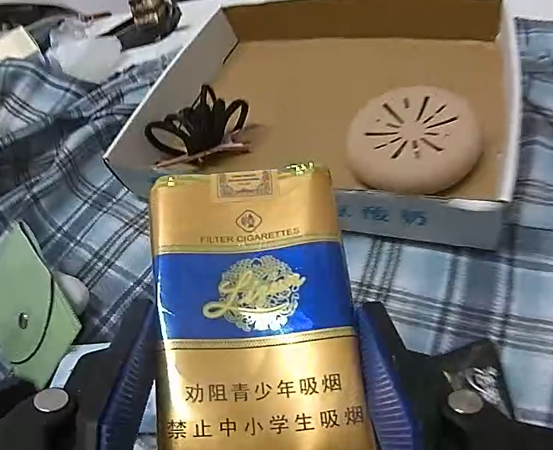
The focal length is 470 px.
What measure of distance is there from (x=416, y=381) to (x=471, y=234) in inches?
5.47

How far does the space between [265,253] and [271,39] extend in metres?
0.31

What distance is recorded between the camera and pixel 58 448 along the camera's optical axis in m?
0.07

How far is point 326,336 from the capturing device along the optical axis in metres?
0.11

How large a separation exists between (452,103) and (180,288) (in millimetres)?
208

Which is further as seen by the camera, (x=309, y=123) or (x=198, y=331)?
(x=309, y=123)

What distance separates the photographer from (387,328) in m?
0.11

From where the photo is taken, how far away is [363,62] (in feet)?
1.08

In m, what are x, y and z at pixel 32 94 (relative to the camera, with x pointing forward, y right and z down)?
(0.378, -0.226, -0.118)

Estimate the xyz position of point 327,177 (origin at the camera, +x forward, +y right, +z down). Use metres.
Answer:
(0.138, 0.015, -0.014)

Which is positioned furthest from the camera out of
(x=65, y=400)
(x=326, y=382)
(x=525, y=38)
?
(x=525, y=38)

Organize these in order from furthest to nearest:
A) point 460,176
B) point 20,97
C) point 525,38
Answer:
point 20,97 > point 525,38 > point 460,176

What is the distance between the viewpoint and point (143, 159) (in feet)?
1.03

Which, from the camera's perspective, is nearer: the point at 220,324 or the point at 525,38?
the point at 220,324

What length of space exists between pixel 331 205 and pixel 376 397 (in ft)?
0.19

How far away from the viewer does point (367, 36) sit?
0.34 m

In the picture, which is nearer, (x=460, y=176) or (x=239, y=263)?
(x=239, y=263)

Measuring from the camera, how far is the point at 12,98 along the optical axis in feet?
1.25

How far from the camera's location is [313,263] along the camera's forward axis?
0.401 ft

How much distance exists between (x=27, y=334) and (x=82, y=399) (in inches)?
7.61

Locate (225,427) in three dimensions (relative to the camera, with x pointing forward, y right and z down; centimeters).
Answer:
(10.3, -1.2, 4.8)

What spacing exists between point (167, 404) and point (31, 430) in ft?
0.14

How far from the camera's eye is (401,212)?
0.21 m
